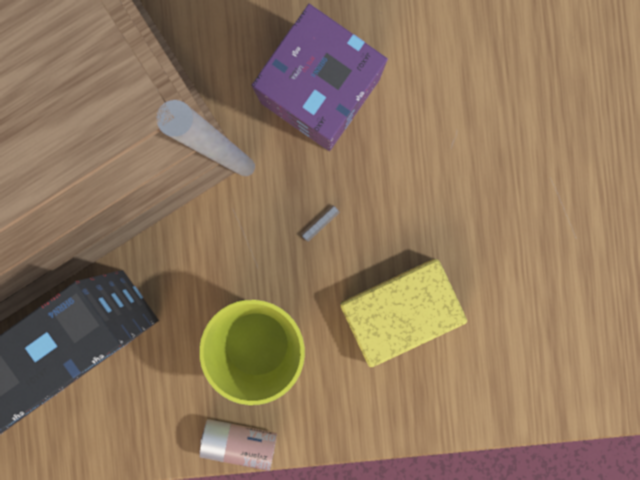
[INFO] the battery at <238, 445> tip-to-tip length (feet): 0.2
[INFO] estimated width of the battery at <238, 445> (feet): 0.1
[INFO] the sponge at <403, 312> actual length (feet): 0.3
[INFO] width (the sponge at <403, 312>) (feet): 0.2
